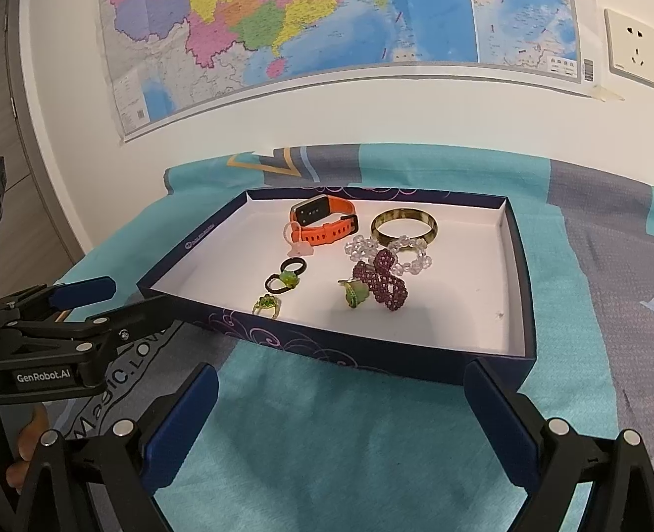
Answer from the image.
> Could you estimate how far the spot at <585, 377> is from the camera? In millimeters, please. Tell me briefly.
Somewhere near 122 mm.
> the spot at <219, 68> further from lens than the spot at <139, 303>
Answer yes or no.
yes
> Next: the spot at <248, 462> or the spot at <121, 204>, which is closer to the camera? Tell me briefly.
The closer one is the spot at <248, 462>.
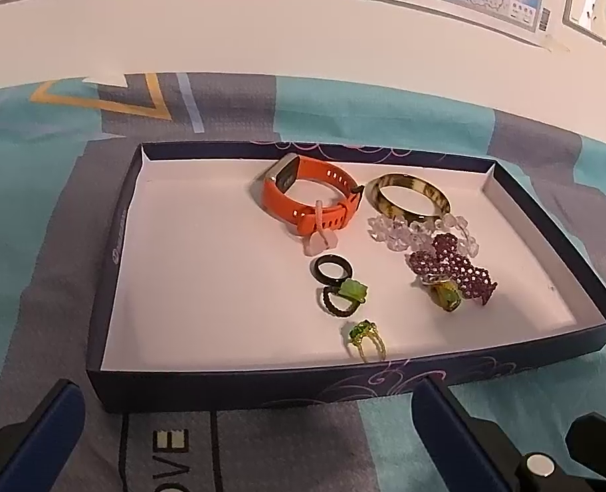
> Could you estimate how far the spot at <545, 111> is from the camera? In millimeters, please. Tell me briefly.
Somewhere near 442 mm.
> the spot at <201, 423> further from lens than the spot at <210, 80>
Answer yes or no.
no
> Next: the spot at <470, 290> or the spot at <233, 453>, which is closer to the camera? Tell me briefly.
The closer one is the spot at <233, 453>.
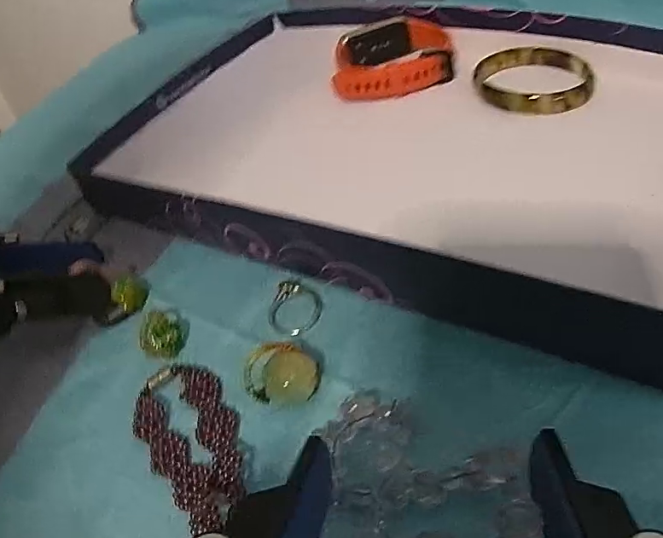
> Could you estimate how far the spot at <116, 254> is from the camera? In millimeters, please. Tell me briefly.
Somewhere near 243 mm.
> the spot at <131, 463> further from lens than the spot at <205, 109>
Answer yes or no.
no
> Next: the spot at <658, 337> or the spot at <326, 38>, which is closer to the camera? Tell me briefly.
The closer one is the spot at <658, 337>.
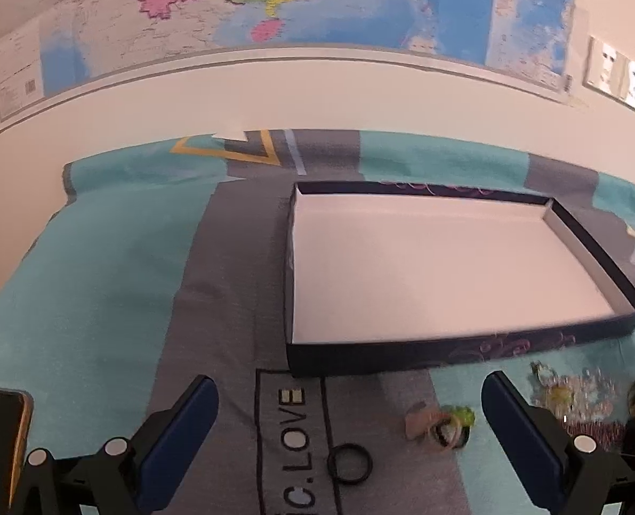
> Could you estimate how far the spot at <553, 255> is from the camera? In millimeters, please. Tell me briefly.
Somewhere near 268 mm.
> the spot at <555, 449> further from lens than the spot at <70, 331>
Answer yes or no.
no
